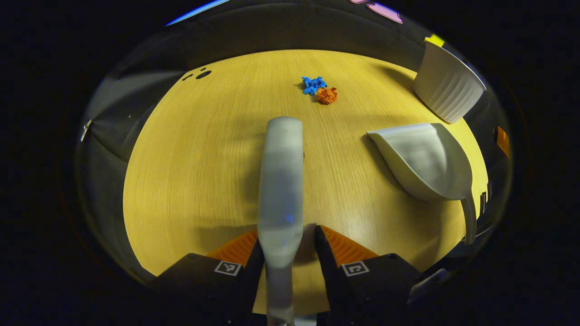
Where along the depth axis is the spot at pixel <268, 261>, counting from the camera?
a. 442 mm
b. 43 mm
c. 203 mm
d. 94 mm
d
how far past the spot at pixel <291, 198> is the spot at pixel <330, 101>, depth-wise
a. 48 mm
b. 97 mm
b
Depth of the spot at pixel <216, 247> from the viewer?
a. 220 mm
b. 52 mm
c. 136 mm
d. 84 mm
c
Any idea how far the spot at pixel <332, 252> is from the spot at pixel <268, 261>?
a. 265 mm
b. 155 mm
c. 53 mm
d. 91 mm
c
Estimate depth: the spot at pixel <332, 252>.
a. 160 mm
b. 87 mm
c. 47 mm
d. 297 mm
b
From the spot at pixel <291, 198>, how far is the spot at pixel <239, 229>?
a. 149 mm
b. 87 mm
b
